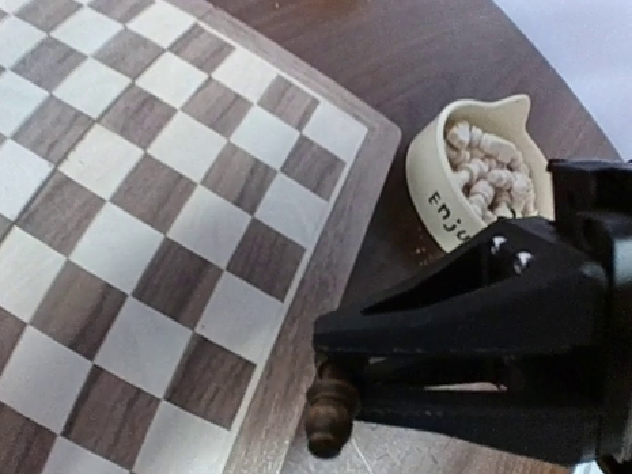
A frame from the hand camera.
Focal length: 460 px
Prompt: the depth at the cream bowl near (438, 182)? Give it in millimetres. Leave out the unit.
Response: 274

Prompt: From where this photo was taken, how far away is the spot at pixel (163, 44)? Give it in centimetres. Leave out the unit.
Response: 22.9

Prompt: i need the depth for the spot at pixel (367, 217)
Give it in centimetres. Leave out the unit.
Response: 24.2

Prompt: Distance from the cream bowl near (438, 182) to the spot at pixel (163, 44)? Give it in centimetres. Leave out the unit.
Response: 18.1

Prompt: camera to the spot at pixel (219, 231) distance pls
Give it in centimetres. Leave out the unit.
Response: 20.1

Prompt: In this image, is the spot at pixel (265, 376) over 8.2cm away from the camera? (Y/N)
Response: Y

